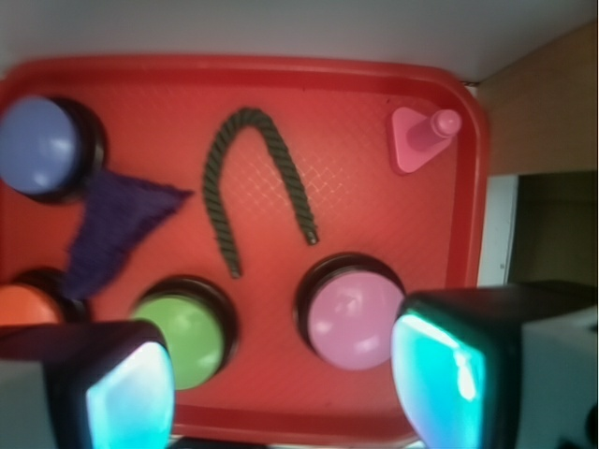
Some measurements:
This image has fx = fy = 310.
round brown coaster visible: 0.
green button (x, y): <188, 338>
